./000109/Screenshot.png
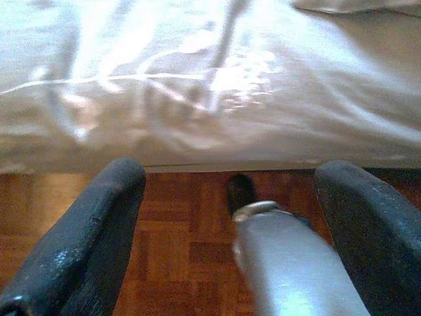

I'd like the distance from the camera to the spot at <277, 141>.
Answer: approx. 0.251 metres
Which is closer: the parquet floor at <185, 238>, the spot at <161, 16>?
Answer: the spot at <161, 16>
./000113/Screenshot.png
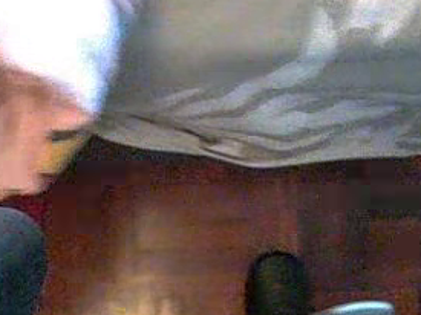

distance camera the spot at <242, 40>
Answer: approx. 0.283 metres
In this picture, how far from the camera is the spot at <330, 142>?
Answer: approx. 0.421 metres
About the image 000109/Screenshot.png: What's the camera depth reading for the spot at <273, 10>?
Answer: approx. 0.225 metres
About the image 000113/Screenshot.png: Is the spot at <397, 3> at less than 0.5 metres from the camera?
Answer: yes
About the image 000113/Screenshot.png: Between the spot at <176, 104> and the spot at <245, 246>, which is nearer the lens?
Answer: the spot at <176, 104>
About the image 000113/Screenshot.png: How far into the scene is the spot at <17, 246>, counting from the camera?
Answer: approx. 0.089 metres
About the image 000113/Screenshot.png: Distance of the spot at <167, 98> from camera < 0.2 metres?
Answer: no
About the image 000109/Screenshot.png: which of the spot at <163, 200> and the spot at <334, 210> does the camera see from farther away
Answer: the spot at <163, 200>
